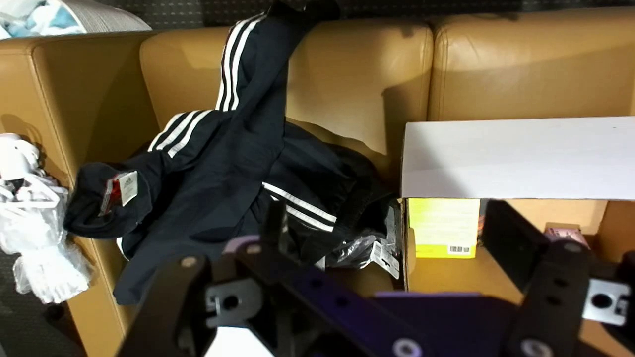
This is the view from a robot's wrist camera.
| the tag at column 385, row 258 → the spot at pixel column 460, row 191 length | 13.0 in |
